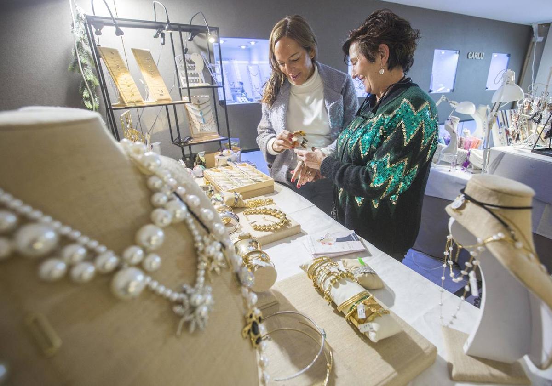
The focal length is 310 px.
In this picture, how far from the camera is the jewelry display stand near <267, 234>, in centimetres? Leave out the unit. 78.0
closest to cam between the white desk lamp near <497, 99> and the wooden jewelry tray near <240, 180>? wooden jewelry tray
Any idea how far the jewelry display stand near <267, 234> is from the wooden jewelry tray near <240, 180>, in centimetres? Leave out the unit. 34.1
